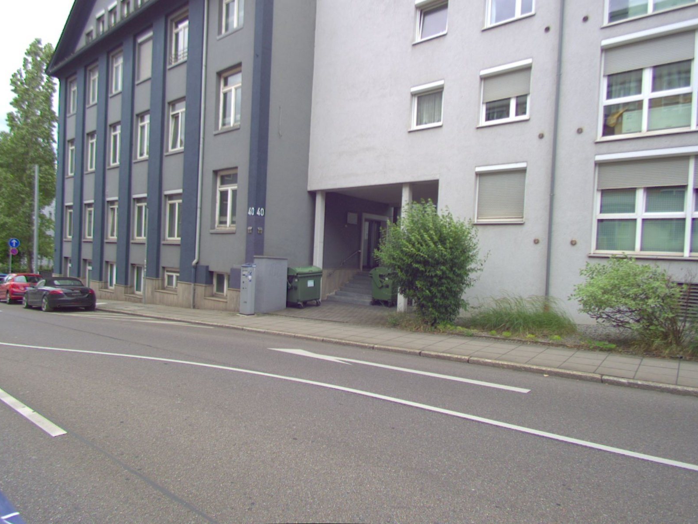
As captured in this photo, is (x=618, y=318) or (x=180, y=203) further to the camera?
(x=180, y=203)

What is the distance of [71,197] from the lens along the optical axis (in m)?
25.2

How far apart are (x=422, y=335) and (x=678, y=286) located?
16.1 ft

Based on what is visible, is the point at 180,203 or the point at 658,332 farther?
the point at 180,203

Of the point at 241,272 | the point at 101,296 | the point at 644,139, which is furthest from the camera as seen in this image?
the point at 101,296

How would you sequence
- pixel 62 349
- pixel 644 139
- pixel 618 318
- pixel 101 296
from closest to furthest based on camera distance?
pixel 62 349, pixel 618 318, pixel 644 139, pixel 101 296

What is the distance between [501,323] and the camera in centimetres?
1047

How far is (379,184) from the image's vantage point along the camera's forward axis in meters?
15.0

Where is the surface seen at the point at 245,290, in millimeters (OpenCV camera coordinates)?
(-3414, 906, 14091)

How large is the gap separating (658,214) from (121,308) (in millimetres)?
18373

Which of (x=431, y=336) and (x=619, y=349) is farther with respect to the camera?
(x=431, y=336)

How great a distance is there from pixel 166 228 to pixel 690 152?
58.8 ft

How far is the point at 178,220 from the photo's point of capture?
60.5 ft

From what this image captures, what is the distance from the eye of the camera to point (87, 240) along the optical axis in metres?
23.8

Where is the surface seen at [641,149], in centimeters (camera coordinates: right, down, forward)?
(671, -251, 1052)

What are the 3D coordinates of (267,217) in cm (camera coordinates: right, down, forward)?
(-294, -155, 1540)

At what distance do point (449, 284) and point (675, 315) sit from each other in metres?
4.24

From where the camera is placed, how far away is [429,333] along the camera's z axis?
10603 mm

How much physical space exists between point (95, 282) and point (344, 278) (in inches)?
552

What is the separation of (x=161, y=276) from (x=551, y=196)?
1552 cm

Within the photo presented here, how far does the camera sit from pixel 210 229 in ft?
54.6

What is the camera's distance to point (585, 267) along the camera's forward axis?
971 centimetres

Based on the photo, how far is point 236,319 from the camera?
13.6m
